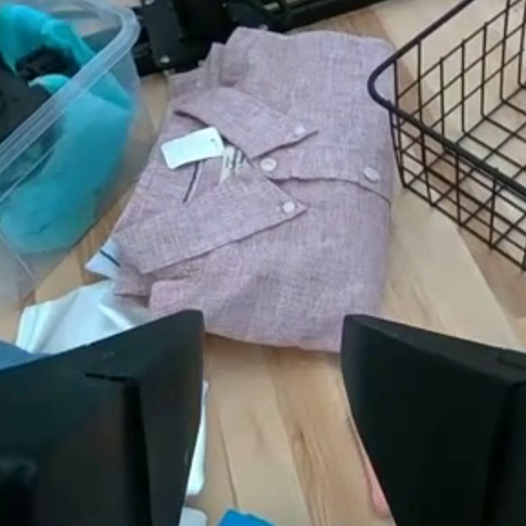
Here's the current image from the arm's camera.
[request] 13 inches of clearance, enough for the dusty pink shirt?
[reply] yes
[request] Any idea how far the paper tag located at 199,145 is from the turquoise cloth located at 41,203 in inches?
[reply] 5.5 inches
